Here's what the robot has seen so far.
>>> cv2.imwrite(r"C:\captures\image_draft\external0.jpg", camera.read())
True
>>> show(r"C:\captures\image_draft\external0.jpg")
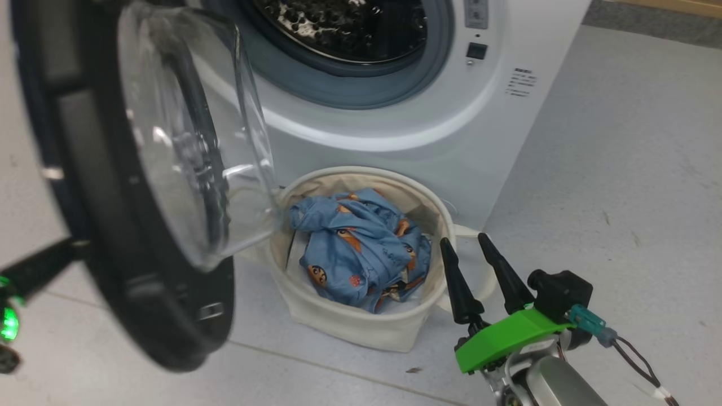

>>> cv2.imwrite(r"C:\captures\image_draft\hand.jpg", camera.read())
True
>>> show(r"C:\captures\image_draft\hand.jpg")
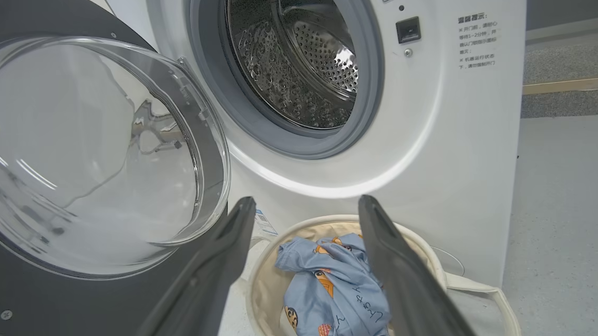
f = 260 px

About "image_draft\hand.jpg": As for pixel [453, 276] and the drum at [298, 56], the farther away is the drum at [298, 56].
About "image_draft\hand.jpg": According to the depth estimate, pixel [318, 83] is 88.5 centimetres from the camera.
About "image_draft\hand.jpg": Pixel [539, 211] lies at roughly 58.4 centimetres from the camera.
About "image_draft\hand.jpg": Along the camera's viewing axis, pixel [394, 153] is 39.2 centimetres out.
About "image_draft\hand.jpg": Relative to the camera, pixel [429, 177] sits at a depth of 36.3 centimetres.
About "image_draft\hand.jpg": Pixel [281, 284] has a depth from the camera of 50.4 centimetres.
